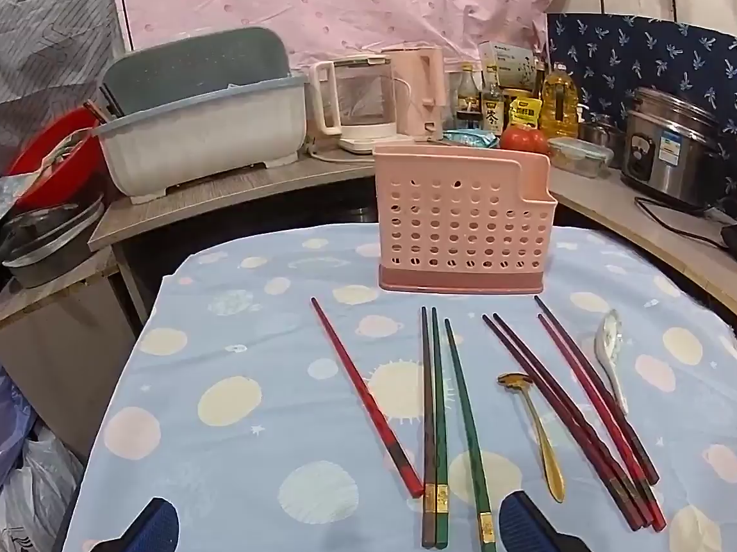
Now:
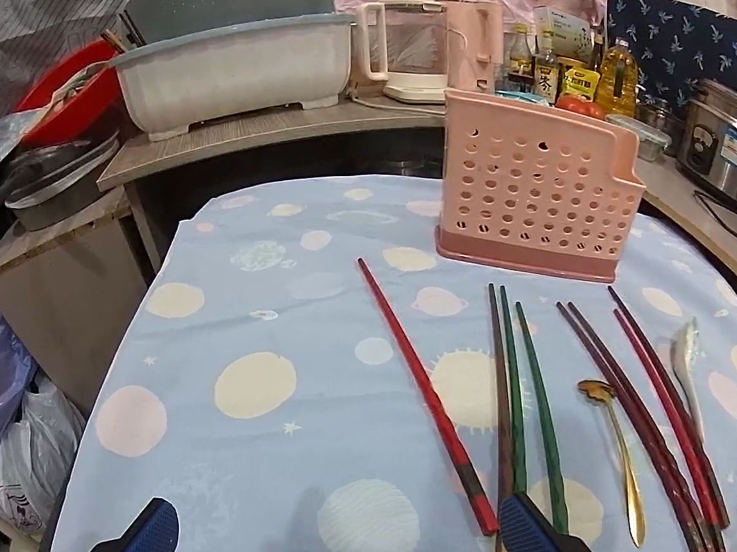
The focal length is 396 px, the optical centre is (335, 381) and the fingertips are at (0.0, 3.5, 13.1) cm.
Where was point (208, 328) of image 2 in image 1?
[191, 362]
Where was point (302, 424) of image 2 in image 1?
[266, 426]
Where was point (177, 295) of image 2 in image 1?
[164, 337]
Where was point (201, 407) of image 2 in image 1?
[187, 420]
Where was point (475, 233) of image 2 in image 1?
[409, 266]
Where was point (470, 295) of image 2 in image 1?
[406, 318]
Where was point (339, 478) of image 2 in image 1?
[295, 463]
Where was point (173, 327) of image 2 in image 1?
[163, 362]
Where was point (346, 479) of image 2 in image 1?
[301, 463]
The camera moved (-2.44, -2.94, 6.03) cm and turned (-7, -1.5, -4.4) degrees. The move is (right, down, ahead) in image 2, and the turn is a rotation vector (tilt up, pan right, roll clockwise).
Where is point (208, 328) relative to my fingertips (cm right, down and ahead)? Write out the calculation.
In image 1: (191, 362)
Lens distortion: small
Corrected for the turn = (191, 362) rotated by (7, 1.5, 4.4) degrees = (204, 303)
Parallax in y = 303 − 328 = -25 px
Pixels from centre = 303 − 381 = -78 px
Depth = (focal length × move down − pixels from centre × move ahead) / parallax = (396 × (-2.94) − (-78) × 6.03) / (-25) = (-1164.24 − (-470.34)) / (-25) = -693.9 / (-25) = 27.8 cm
Right of the camera ≈ -9.3 cm
Down from the camera ≈ -3.9 cm
Offset = (right, down, depth) − fingertips = (-9.3, -3.9, 27.8) − (0.0, 3.5, 13.1) = (-9.3, -7.4, 14.7) cm
Would the fingertips close on that exact spot? no
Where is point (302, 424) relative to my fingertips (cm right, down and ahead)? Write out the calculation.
In image 1: (266, 426)
Lens distortion: small
Corrected for the turn = (266, 426) rotated by (7, 1.5, 4.4) degrees = (276, 372)
Parallax in y = 372 − 424 = -52 px
Pixels from centre = 372 − 381 = -9 px
Depth = (focal length × move down − pixels from centre × move ahead) / parallax = (396 × (-2.94) − (-9) × 6.03) / (-52) = (-1164.24 − (-54.27)) / (-52) = -1109.97 / (-52) = 21.3 cm
Right of the camera = (x − centre x) × depth / focal length = (302 − 335) × 21.3 / 396 = -1.8 cm
Down from the camera = (y − centre y) × depth / focal length = (424 − 381) × 21.3 / 396 = 2.3 cm
Offset = (right, down, depth) − fingertips = (-1.8, 2.3, 21.3) − (0.0, 3.5, 13.1) = (-1.8, -1.2, 8.2) cm
Would the fingertips close on that exact spot? no
